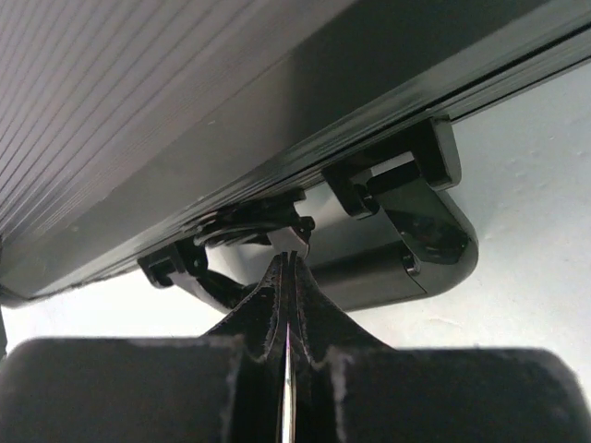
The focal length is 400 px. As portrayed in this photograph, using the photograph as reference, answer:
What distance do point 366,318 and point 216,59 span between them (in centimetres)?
13.8

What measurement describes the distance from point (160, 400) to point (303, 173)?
0.303 ft

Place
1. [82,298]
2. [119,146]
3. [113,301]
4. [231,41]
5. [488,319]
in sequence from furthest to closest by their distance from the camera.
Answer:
[82,298] → [113,301] → [488,319] → [119,146] → [231,41]

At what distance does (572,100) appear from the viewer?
12.3cm

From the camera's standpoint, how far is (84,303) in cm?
36.4

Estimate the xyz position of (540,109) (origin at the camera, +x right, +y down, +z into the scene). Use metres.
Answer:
(0.079, -0.036, 0.128)

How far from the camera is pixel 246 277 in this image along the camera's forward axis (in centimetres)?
22.4

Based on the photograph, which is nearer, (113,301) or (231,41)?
(231,41)

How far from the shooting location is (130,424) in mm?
30

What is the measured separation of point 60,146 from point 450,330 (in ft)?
0.516

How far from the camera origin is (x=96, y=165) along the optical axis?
0.114 m

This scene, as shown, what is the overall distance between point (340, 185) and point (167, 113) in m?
0.054

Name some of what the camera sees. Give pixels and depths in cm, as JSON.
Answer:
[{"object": "latch", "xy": [285, 231], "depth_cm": 16.4}]

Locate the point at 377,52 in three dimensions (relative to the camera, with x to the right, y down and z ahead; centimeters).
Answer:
(1.3, -2.6, 6.2)

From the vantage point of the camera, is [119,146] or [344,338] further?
[119,146]

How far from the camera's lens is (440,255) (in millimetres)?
132

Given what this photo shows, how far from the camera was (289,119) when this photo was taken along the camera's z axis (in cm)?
7.5

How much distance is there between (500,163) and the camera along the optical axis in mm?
138
